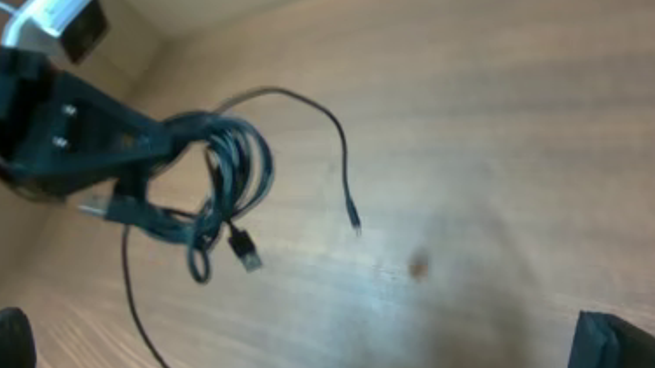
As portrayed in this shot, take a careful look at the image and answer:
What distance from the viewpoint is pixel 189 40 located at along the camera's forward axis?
3.263 feet

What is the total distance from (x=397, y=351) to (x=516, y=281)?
0.092m

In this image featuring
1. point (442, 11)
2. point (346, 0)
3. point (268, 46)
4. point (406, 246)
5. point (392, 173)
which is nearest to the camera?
point (406, 246)

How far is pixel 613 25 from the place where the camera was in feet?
1.415

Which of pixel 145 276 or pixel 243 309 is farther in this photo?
pixel 145 276

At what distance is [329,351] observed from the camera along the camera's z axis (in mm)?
430

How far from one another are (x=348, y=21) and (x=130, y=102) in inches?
19.56

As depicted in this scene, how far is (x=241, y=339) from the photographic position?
49.3 cm

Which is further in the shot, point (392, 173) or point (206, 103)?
point (206, 103)

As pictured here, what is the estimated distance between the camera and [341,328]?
17.09 inches

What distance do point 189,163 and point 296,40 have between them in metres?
0.214

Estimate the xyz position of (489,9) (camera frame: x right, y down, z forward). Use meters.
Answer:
(0.156, -0.168, 0.534)

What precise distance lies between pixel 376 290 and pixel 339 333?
0.138ft

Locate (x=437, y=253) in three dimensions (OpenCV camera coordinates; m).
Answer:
(0.079, 0.050, 0.418)

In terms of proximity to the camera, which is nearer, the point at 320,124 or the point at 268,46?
the point at 320,124

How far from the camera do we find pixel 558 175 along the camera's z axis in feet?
1.286

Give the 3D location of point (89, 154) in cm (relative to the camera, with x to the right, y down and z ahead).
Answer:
(-13.7, -1.7, 32.3)

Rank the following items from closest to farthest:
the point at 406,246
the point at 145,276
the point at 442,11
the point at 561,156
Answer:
the point at 561,156 → the point at 406,246 → the point at 442,11 → the point at 145,276

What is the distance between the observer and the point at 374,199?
0.488 m

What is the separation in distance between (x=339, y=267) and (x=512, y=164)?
15.8 cm

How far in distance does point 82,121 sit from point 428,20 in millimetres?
385

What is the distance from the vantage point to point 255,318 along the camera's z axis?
49.6cm

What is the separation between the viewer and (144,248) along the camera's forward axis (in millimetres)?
683
